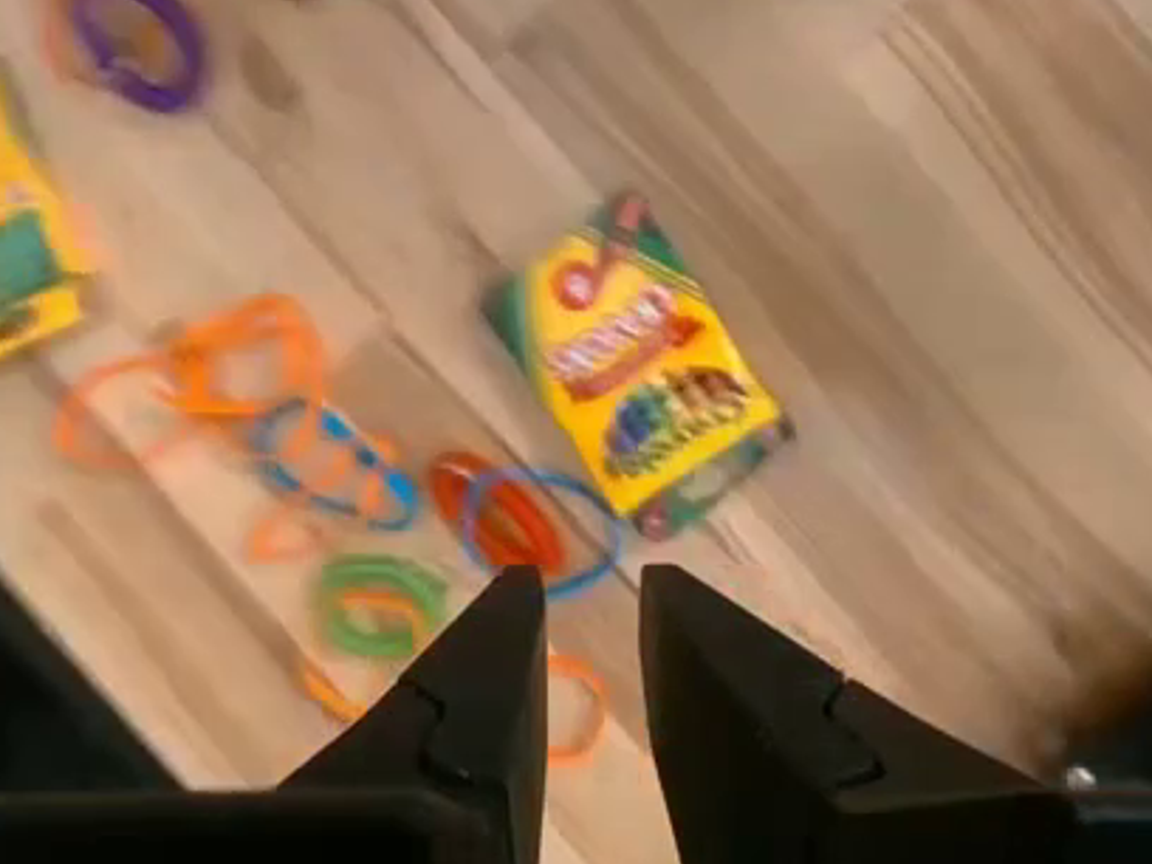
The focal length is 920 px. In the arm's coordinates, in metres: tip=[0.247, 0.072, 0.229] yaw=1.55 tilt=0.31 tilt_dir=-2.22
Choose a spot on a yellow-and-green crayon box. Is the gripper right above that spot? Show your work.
Yellow-and-green crayon box: at (605, 323)
Where the gripper would land: (711, 378)
Offset right in the image ≈ -0.038 m
Offset up in the image ≈ 0.019 m
Image right, in the arm's axes = (cos(yaw), sin(yaw)) = (cos(1.55), sin(1.55)) = (0.021, 1.000)
Image up, in the arm's axes = (-sin(yaw), cos(yaw)) = (-1.000, 0.021)
Move = offset right · image right + offset up · image up = -0.038 · (0.021, 1.000) + 0.019 · (-1.000, 0.021) = (-0.020, -0.038) m
Goal = tip + move = (0.247, 0.072) + (-0.020, -0.038) = (0.227, 0.034) m
Distance to move = √((-0.020)² + (-0.038)²) = 0.043 m
Lined up (within 0.02 m)? 0.043 ≥ 0.02, so no
